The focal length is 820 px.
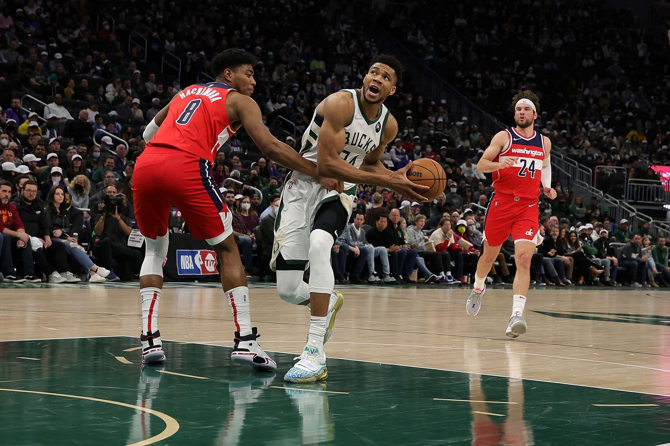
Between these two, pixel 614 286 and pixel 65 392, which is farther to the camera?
pixel 614 286

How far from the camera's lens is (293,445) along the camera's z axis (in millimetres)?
3246

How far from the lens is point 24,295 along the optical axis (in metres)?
10.1

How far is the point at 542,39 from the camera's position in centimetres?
3344

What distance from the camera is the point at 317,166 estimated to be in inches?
208

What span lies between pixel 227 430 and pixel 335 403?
83 cm

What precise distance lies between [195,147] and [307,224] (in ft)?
2.97

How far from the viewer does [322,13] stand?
2905 cm

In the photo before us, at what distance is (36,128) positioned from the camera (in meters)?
15.6

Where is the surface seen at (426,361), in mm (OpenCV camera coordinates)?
(642, 977, 5758)

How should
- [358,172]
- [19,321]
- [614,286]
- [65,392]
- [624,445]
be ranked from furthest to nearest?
[614,286], [19,321], [358,172], [65,392], [624,445]

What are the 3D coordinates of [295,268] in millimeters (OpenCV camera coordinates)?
(-266, 309, 5500)

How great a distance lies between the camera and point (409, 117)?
2528 centimetres

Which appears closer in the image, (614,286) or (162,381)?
(162,381)

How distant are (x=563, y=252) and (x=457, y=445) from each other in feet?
58.2

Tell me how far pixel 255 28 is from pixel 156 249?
2114 cm

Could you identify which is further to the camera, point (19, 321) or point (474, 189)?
point (474, 189)

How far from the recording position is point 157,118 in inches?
225

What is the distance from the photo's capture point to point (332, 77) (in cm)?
2556

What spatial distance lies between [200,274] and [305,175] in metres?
9.68

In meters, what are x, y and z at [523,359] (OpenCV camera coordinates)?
(1.40, 1.01, 6.04)

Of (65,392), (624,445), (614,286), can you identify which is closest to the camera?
(624,445)

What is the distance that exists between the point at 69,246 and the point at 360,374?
30.6ft
